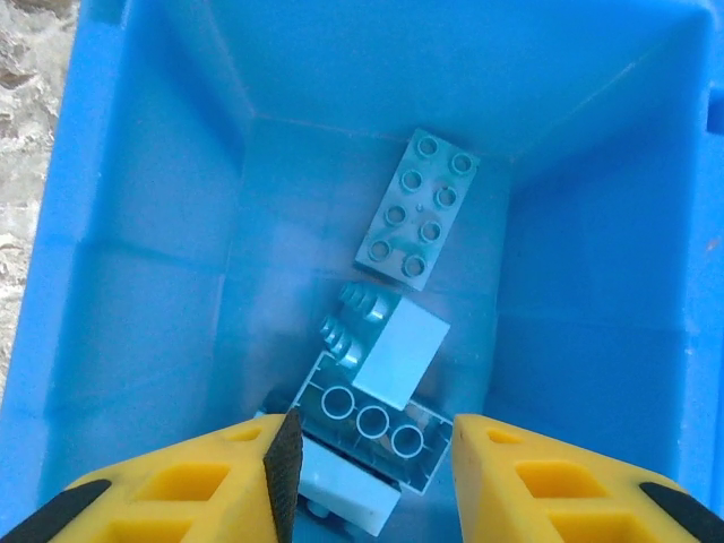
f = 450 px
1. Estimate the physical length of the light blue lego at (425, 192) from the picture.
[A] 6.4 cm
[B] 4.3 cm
[A] 6.4 cm
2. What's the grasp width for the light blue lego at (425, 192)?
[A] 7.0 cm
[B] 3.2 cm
[B] 3.2 cm
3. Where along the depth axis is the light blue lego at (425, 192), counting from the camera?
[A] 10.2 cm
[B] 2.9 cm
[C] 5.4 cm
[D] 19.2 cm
[D] 19.2 cm
